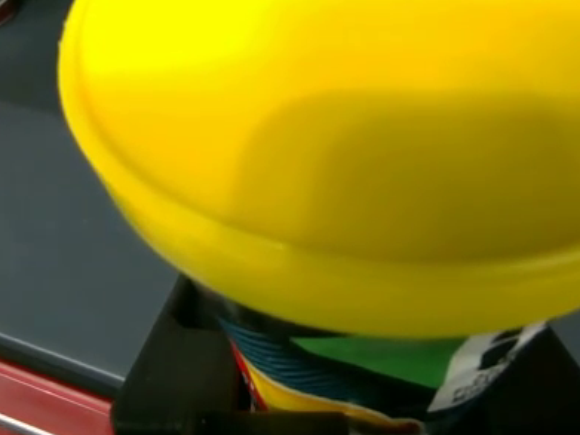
The real-world distance between point (17, 162) and point (88, 400) is approximately 15.1 cm.
The real-world distance between point (43, 156) and point (43, 27) is approximately 13.1 cm.
The real-world distance between point (57, 253) and point (54, 67) is approximately 15.3 cm.
In camera coordinates, point (54, 67) has a depth of 33.9 cm.
From where the picture was taken, point (57, 253) is about 25.8 cm away.
